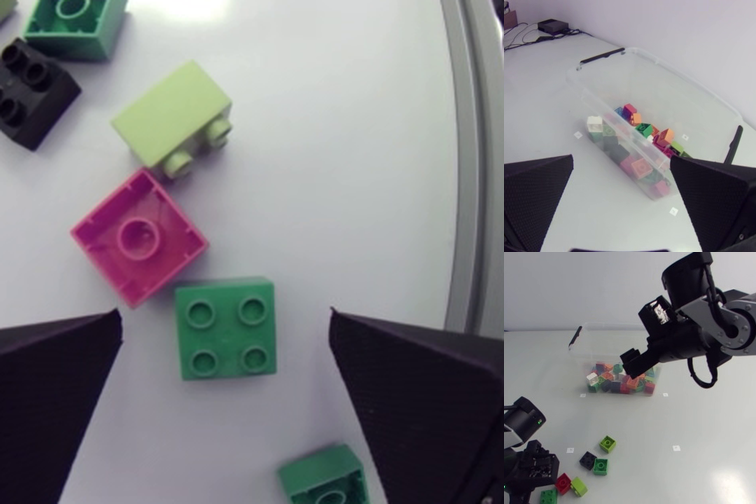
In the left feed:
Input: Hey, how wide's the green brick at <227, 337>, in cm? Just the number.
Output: 3.1
